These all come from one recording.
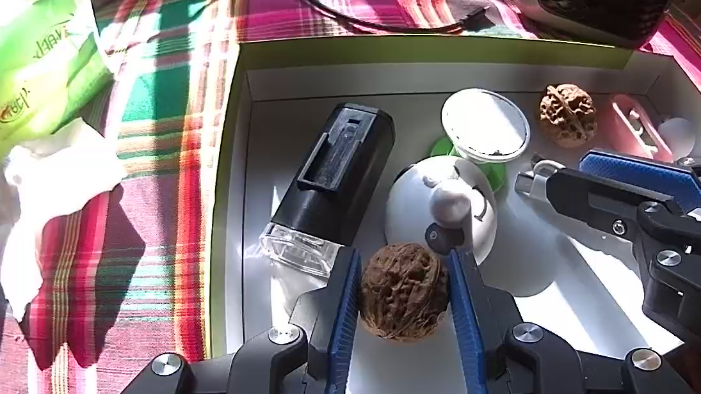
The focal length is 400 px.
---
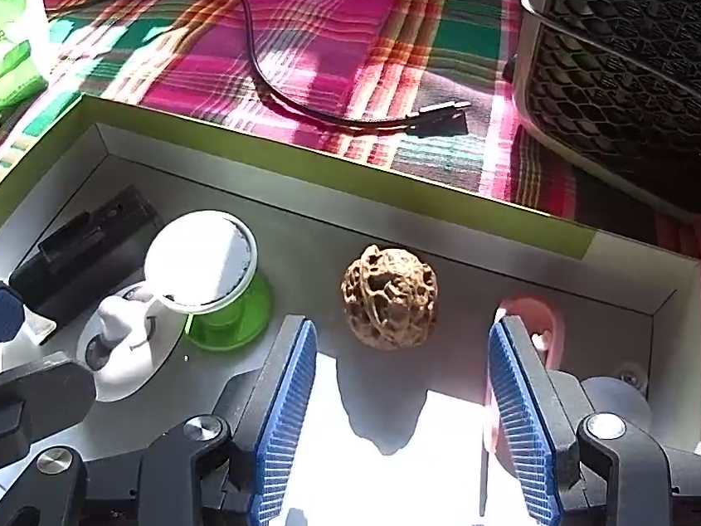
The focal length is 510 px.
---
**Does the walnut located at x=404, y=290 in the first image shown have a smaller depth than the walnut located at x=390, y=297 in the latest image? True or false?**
true

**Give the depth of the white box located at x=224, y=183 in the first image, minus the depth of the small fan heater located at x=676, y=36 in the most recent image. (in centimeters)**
-2.4 cm

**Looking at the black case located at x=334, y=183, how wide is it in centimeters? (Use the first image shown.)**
around 2.7 cm

